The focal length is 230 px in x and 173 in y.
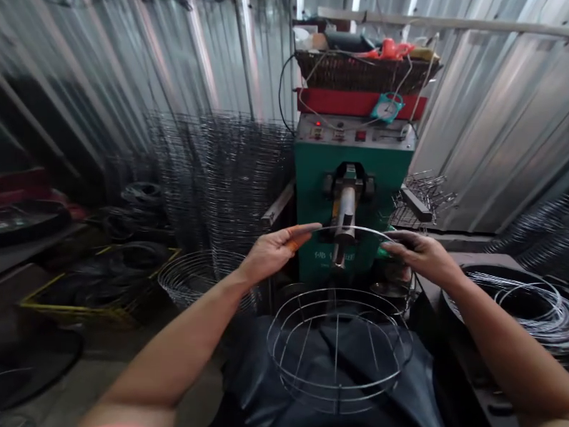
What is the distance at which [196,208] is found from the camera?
1157 millimetres

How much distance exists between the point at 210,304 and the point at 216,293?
19 millimetres

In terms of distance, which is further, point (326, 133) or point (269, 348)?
point (326, 133)

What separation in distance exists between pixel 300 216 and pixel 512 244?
3.923ft

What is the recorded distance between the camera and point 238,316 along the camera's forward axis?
2.558 feet

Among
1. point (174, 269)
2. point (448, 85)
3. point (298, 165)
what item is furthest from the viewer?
point (448, 85)

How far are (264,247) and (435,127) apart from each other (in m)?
1.25

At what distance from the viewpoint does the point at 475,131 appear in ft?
3.43

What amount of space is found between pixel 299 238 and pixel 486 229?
180.7 centimetres

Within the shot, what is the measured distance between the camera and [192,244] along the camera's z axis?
127.9cm

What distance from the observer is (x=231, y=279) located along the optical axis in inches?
11.87

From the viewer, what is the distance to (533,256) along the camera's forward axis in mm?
853

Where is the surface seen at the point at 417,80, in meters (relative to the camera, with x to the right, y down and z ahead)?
(0.365, -0.484, 0.621)

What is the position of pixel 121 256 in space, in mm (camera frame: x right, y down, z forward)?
(-755, 278, 1227)

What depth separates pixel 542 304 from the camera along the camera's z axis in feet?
1.54

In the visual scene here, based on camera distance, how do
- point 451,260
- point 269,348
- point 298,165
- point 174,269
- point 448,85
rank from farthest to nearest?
point 448,85
point 174,269
point 298,165
point 269,348
point 451,260

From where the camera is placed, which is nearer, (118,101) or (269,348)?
(269,348)

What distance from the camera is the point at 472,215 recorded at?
1.35m

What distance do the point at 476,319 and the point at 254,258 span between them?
294 millimetres

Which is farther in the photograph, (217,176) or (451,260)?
(217,176)

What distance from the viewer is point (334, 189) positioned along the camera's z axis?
0.68 m

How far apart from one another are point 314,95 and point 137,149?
4.039ft

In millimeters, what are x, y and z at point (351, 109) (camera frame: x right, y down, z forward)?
(190, -384, 659)
